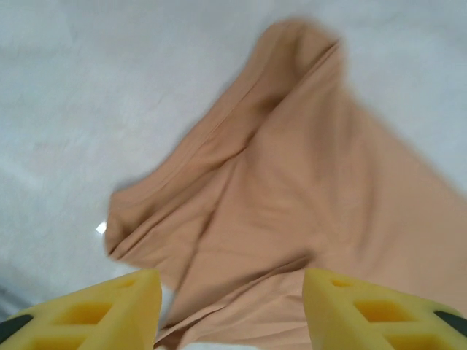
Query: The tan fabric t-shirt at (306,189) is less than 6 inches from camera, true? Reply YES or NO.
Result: NO
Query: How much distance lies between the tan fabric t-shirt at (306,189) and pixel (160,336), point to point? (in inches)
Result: 6.4 inches
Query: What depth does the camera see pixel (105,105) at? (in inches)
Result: 8.2 inches
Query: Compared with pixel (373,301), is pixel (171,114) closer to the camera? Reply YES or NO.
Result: NO
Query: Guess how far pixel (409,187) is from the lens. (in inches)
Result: 8.9 inches
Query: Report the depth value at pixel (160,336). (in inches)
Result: 8.7 inches
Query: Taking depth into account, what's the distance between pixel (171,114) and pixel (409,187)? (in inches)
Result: 7.7 inches
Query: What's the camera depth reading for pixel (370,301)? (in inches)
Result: 2.8 inches
